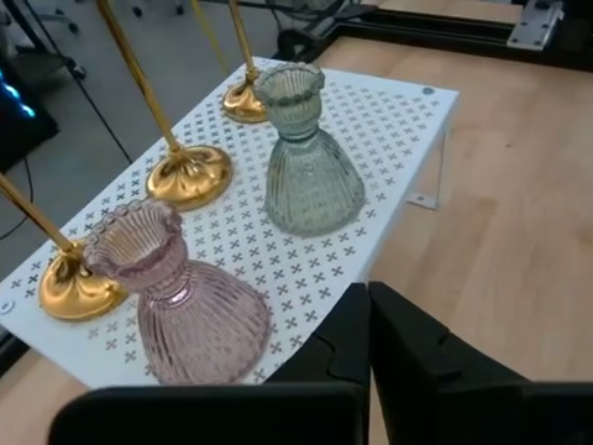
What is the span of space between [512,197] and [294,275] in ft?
0.975

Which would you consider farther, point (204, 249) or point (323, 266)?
point (204, 249)

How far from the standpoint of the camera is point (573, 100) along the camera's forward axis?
493 mm

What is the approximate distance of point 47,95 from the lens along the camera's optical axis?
8.402ft

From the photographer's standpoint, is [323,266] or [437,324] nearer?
[437,324]

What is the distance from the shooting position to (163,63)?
8.492 ft

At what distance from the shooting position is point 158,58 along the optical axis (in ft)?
8.654

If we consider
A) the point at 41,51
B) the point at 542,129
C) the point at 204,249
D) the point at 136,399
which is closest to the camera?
the point at 136,399

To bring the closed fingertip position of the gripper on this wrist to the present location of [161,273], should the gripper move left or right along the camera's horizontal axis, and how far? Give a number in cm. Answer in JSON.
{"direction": "left", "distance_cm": 7.0}

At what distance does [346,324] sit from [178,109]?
2318mm

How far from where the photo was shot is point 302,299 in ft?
0.751

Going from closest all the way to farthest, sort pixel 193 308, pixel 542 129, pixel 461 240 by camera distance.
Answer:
1. pixel 193 308
2. pixel 461 240
3. pixel 542 129

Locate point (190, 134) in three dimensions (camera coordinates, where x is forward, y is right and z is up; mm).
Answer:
(353, -90, 76)

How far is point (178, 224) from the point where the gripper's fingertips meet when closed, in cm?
8.8

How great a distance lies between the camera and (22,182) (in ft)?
6.711

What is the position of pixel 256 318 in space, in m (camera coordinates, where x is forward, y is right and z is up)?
(0.212, -0.021, -0.050)

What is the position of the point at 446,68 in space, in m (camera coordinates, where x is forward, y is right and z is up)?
(0.585, 0.225, 0.231)

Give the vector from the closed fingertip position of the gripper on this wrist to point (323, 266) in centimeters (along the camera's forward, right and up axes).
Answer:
(13.2, -0.2, -0.6)

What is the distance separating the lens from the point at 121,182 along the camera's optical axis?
12.79 inches

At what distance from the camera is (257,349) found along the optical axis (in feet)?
0.683

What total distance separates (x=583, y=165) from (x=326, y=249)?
0.360 m

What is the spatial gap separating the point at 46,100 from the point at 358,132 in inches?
109.88

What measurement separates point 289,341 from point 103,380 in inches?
4.02

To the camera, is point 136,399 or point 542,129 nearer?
point 136,399

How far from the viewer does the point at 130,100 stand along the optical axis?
2366 mm

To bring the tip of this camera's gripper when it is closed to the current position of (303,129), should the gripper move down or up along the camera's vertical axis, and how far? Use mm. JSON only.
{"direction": "up", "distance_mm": 71}

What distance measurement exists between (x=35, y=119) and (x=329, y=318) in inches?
102.10
